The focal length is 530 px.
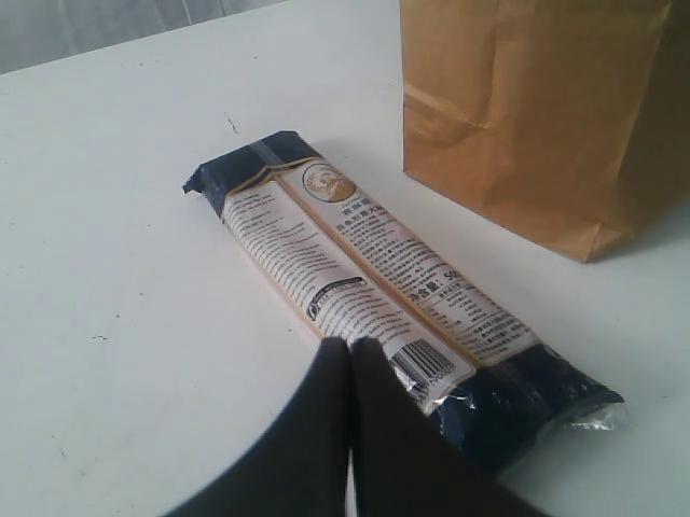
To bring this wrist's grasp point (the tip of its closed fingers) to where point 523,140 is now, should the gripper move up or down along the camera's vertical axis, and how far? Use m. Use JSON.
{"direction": "up", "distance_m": 0.081}

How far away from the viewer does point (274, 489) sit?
0.06 meters

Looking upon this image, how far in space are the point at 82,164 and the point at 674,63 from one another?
0.42 meters

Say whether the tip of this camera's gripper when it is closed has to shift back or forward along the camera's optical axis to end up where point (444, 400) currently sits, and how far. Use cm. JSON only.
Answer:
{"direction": "forward", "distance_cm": 9.1}

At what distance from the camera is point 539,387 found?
21.5 cm

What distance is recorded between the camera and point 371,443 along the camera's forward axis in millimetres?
76

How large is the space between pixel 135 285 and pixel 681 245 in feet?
1.05

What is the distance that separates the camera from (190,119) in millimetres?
487

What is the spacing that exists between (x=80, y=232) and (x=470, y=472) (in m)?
0.37

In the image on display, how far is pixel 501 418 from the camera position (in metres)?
0.20

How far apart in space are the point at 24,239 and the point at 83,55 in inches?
14.09

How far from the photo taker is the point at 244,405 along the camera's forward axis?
25.5cm

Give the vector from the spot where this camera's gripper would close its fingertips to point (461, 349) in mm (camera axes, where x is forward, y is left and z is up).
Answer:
(111, -50, -18)

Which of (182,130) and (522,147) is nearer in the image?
(522,147)

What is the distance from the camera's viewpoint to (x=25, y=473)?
0.24m

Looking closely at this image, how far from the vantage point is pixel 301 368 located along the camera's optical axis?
26.7cm

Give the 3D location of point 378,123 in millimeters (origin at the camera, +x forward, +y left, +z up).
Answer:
(442, -30, 93)

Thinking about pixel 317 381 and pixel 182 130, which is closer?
pixel 317 381

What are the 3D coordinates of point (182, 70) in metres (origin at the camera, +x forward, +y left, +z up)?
(0.574, 0.173, 0.177)

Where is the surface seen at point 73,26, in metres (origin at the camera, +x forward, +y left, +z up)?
(0.643, 0.323, 0.250)

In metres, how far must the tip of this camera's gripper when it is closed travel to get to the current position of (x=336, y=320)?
0.14

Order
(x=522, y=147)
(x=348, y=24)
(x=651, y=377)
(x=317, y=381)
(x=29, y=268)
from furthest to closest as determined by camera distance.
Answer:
(x=348, y=24) → (x=29, y=268) → (x=522, y=147) → (x=651, y=377) → (x=317, y=381)

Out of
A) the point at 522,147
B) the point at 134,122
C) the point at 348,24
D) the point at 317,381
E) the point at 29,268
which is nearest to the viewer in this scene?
the point at 317,381

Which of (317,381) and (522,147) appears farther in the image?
(522,147)

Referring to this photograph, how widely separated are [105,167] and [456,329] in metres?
0.33

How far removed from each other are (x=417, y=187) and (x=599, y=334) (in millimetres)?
153

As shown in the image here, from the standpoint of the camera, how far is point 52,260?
35.6 cm
